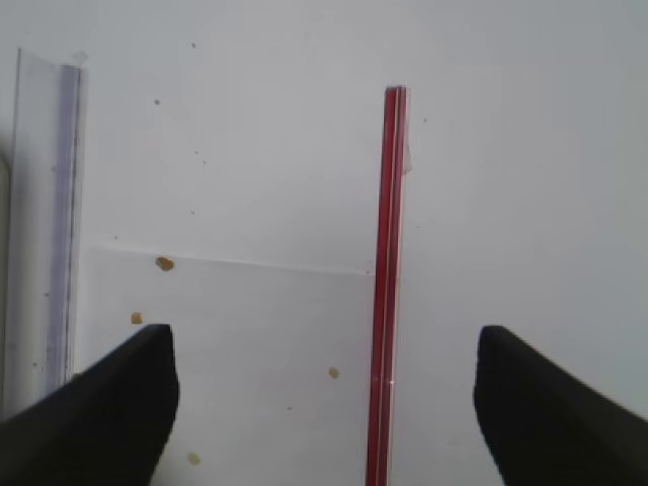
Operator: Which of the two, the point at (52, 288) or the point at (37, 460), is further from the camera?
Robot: the point at (52, 288)
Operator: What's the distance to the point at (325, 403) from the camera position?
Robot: about 24.9cm
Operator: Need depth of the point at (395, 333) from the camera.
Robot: about 24.8cm
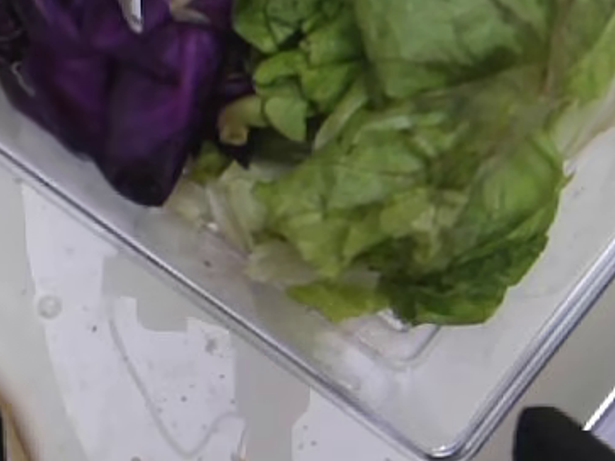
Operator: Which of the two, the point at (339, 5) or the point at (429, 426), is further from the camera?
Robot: the point at (429, 426)
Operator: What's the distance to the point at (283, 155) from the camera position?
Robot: about 19.8cm
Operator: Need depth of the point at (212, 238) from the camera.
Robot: about 21.1cm
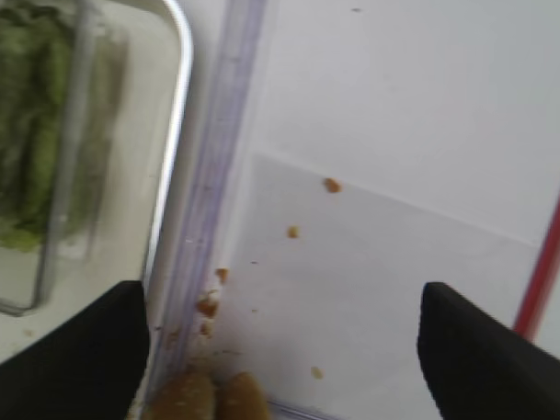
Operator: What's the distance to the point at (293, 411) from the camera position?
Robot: about 24.4cm
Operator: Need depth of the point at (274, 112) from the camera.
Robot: about 21.5cm
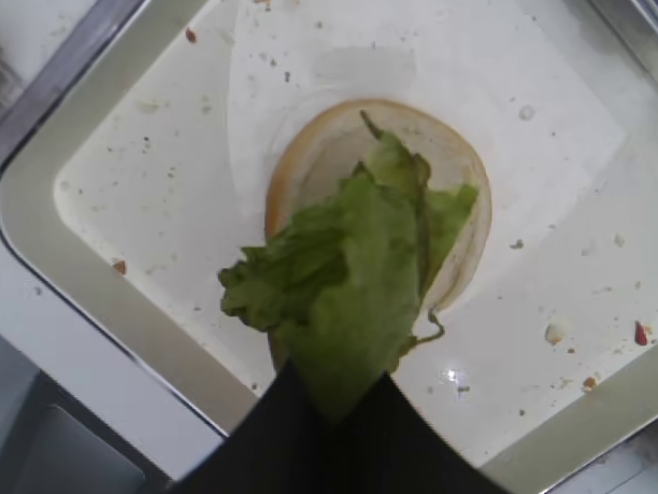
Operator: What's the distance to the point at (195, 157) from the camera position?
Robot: about 21.8cm
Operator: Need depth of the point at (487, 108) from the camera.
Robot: about 20.4cm
